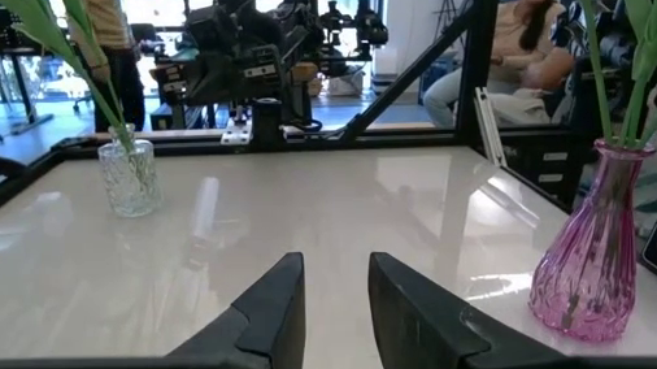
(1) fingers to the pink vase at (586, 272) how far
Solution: That's about 11.5 in.
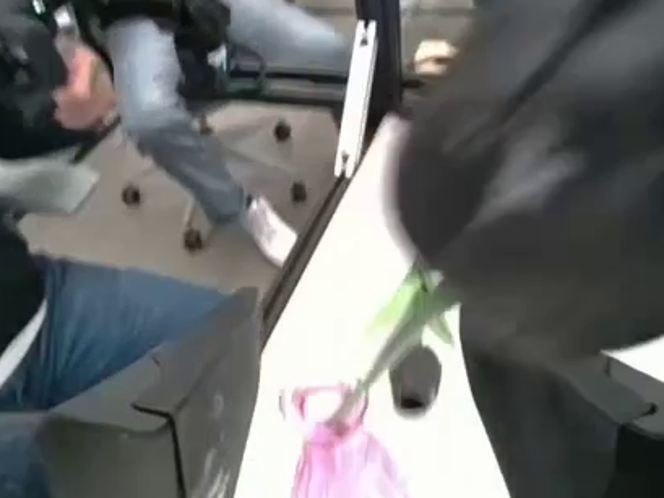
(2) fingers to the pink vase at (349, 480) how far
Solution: That's about 6.4 in.
